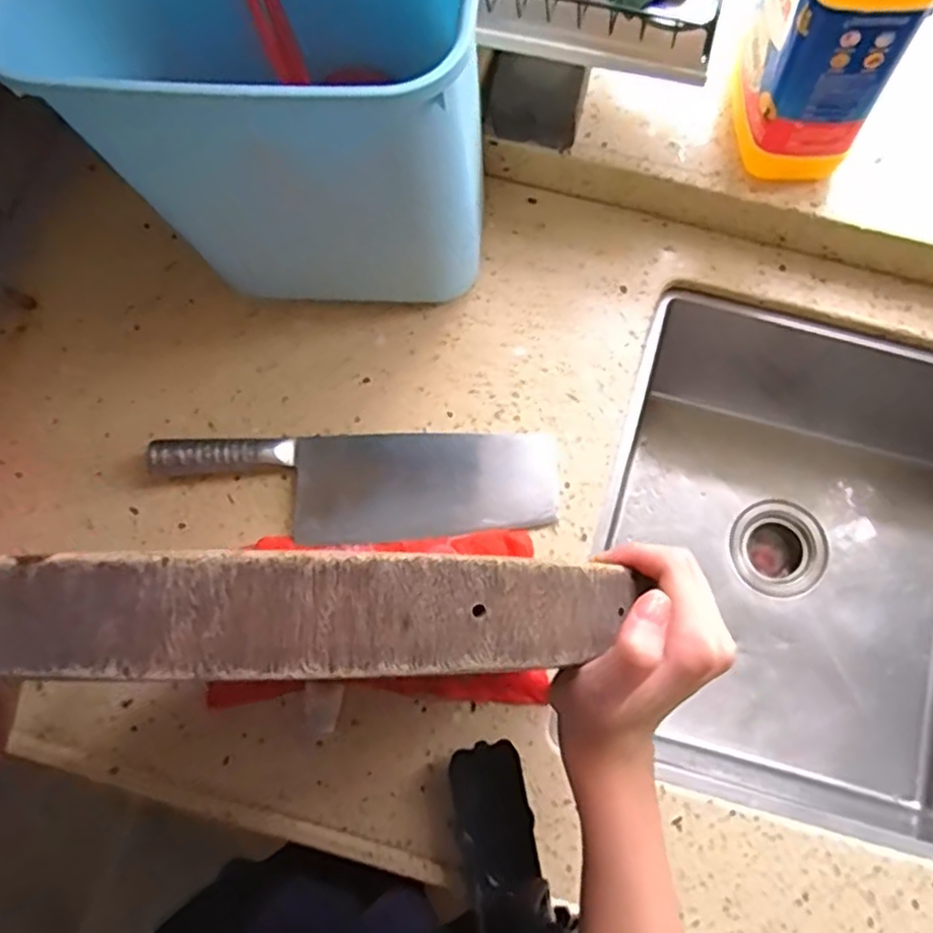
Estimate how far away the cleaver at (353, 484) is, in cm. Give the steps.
Edges: (152, 473), (560, 476)
Actual size ≈ 33.6 cm
Apparent size = √((560 − 152)² + (476 − 473)²) = 408 px
Focal length ≈ 710 px
Depth = focal length × actual size / apparent size = 710 × 33.6 / 408 = 58.5 cm
